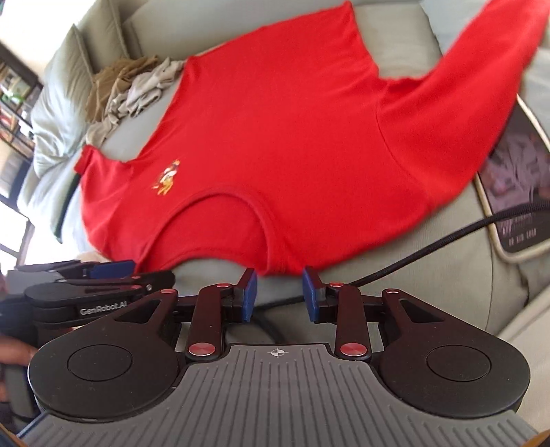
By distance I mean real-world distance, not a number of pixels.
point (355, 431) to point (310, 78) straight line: 34.3 cm.
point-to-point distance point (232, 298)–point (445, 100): 23.5 cm.
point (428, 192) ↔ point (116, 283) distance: 23.3 cm.
